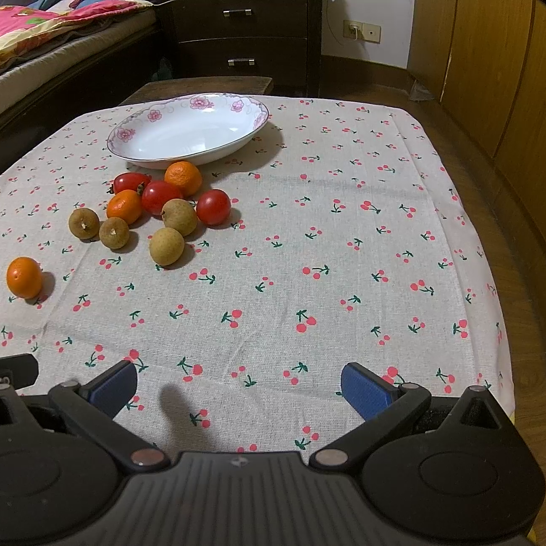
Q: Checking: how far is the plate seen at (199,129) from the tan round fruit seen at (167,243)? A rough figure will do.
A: Around 21 centimetres.
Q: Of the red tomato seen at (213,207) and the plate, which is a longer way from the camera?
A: The plate.
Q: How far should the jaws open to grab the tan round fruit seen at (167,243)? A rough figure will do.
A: Around 3 centimetres.
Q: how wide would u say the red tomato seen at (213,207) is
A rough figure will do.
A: Around 3 centimetres.
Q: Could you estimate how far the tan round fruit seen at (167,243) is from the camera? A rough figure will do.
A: Around 22 centimetres.
